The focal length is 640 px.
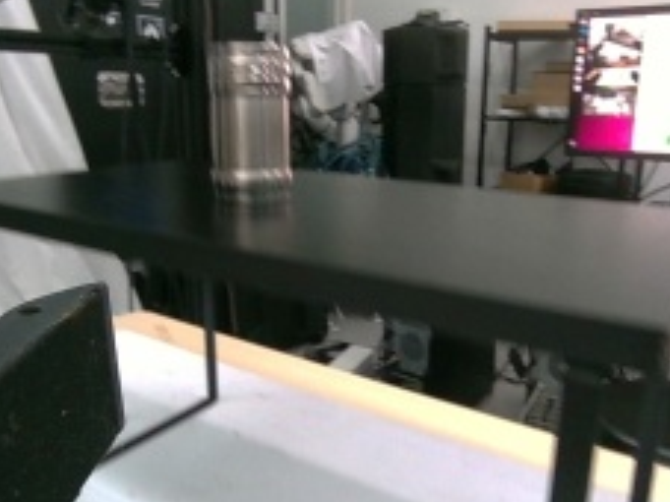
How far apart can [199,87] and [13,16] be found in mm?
728

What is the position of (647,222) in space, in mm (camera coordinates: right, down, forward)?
(147, -13, 294)

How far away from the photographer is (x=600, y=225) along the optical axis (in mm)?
288

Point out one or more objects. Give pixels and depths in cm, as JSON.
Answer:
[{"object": "can", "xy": [249, 119], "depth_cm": 32.6}]

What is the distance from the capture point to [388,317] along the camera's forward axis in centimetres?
21.1

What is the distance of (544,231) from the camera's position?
274mm

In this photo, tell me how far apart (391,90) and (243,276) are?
244.1 cm

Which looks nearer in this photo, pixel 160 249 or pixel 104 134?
pixel 160 249

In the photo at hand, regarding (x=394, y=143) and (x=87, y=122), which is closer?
(x=87, y=122)

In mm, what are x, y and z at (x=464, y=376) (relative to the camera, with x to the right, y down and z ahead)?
(394, 379, 1911)

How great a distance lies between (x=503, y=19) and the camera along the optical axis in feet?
10.34

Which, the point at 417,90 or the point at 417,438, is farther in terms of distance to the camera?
the point at 417,90

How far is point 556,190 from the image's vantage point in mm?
3002

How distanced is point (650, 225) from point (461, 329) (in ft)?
0.48

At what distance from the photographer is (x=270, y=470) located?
1.557 feet

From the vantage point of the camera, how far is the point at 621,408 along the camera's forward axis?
1034 millimetres

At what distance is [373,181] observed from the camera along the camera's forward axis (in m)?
0.42

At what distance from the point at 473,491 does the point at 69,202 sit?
324 mm
